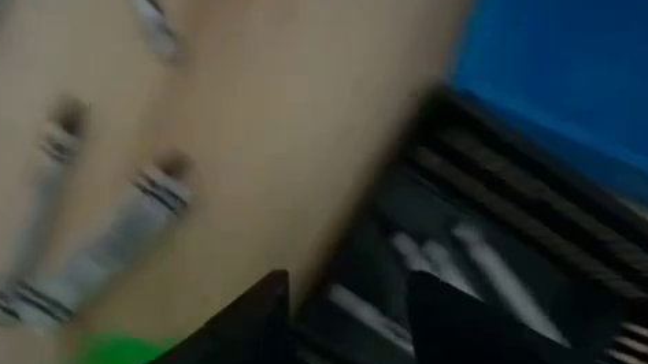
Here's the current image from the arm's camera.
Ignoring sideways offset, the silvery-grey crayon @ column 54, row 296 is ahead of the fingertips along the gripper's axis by 5.7 centimeters.
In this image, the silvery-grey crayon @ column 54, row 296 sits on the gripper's left.
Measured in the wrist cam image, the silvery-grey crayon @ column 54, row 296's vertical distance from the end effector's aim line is 3.4 centimeters down.
